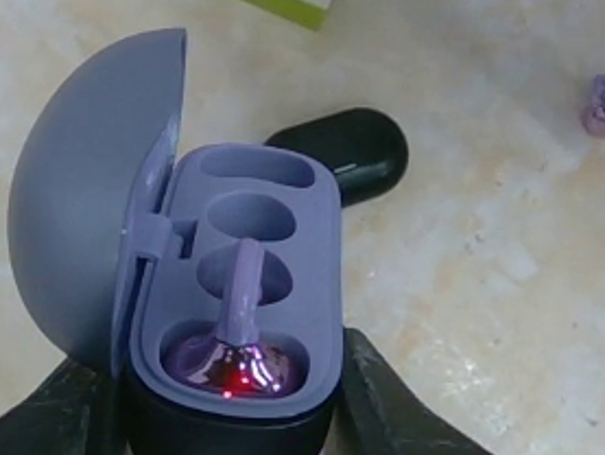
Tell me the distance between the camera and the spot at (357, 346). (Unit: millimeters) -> 132mm
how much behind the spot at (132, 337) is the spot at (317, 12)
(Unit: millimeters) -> 301mm
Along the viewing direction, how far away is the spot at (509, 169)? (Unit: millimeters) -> 430mm
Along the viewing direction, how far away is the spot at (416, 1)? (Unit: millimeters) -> 449mm
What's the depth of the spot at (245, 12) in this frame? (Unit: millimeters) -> 430mm
